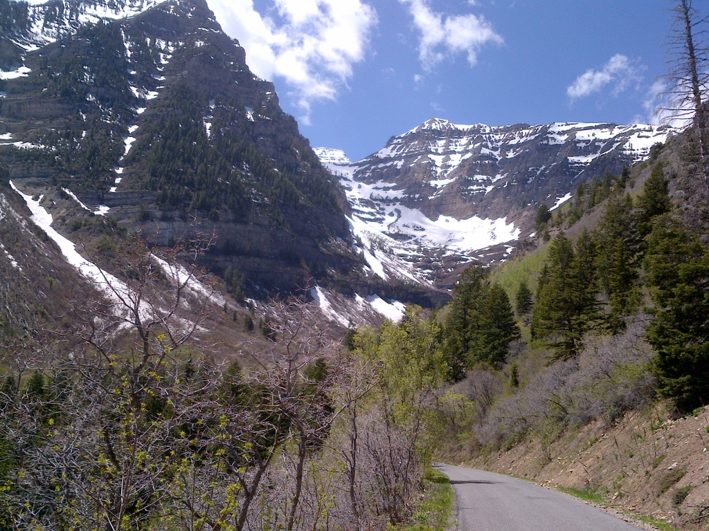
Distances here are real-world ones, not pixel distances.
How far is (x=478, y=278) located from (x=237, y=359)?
138 ft

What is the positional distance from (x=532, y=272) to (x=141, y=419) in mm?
45599

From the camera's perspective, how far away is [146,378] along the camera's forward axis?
4785 mm

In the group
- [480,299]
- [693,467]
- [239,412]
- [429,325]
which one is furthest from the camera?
[480,299]

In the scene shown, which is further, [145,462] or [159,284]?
[159,284]

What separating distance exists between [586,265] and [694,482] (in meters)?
20.8

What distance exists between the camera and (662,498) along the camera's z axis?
948cm

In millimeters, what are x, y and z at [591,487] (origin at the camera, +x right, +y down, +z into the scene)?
(6912, 6488, 13258)

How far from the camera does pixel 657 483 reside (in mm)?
10047

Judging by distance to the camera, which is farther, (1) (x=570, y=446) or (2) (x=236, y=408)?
(1) (x=570, y=446)

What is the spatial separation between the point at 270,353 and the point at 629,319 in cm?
1789

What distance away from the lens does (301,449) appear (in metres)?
5.18

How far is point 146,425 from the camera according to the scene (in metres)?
4.51

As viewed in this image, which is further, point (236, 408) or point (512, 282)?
point (512, 282)

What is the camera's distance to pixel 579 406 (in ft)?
60.0

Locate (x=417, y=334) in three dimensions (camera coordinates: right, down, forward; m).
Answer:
(2.24, 2.44, 16.09)

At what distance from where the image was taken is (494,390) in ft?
103

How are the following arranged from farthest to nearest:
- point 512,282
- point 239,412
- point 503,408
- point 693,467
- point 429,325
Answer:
point 512,282
point 503,408
point 429,325
point 693,467
point 239,412

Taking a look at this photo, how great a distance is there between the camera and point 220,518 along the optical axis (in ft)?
13.8

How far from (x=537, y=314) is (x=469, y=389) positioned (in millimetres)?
7146

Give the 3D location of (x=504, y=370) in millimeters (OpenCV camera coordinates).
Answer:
(10989, 7690, 33344)

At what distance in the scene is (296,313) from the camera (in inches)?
220

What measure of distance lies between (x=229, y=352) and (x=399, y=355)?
910 centimetres
